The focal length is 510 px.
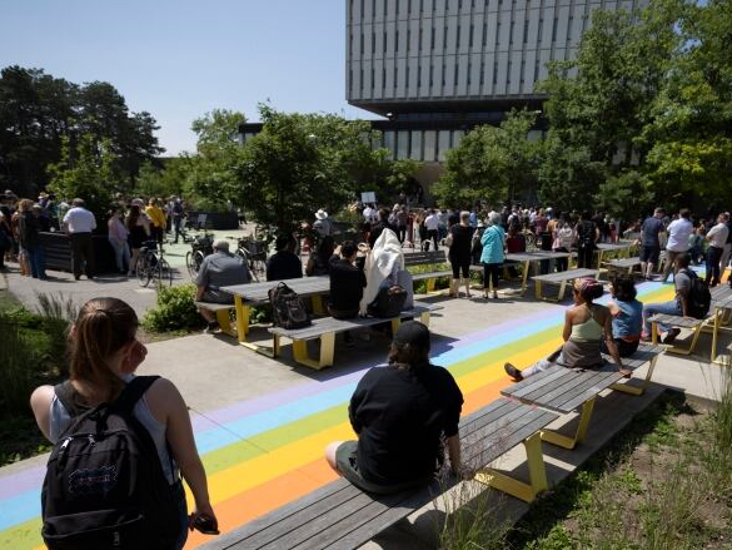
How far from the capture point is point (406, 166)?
4062cm

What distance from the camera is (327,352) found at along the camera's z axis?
6481 millimetres

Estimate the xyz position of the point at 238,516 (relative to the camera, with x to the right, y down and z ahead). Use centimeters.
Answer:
(-88, 168, 356)

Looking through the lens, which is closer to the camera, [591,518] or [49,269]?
[591,518]

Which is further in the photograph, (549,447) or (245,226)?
(245,226)

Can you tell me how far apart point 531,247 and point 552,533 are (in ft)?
47.6

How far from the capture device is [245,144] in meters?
10.3

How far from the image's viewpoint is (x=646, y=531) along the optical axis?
278 cm

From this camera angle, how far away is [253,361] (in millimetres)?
6621

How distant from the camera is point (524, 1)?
46240mm

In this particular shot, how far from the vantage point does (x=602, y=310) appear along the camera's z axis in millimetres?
4847

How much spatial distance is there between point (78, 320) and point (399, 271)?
5689mm

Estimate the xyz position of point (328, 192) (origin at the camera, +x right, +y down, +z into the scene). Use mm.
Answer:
(-772, -1719, 10577)

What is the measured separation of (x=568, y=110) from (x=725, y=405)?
2726 cm

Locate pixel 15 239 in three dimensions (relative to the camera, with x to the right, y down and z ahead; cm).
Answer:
(-941, -94, 1400)

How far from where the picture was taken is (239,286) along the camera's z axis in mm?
7784

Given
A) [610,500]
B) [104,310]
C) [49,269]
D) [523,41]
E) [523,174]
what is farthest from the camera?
[523,41]

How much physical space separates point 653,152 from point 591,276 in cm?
1624

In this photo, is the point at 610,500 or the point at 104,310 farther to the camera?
the point at 610,500

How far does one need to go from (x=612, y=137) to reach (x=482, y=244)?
20661 mm

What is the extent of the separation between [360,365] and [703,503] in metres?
4.09

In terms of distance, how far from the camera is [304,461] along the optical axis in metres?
4.31

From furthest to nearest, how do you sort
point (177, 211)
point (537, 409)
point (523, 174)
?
point (523, 174), point (177, 211), point (537, 409)
